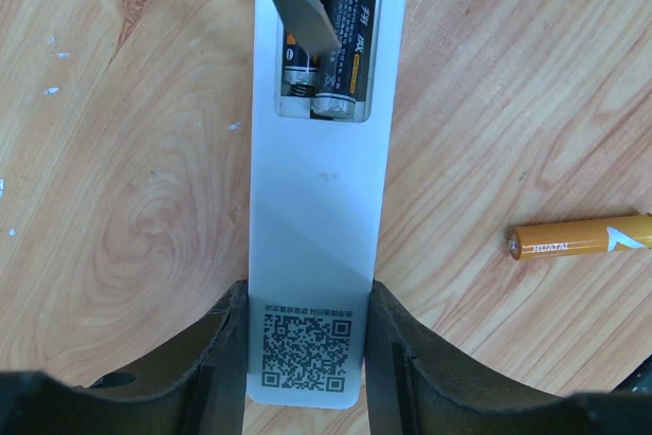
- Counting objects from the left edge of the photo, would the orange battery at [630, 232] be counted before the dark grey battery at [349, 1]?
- no
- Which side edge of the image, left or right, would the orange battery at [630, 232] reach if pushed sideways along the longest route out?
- left
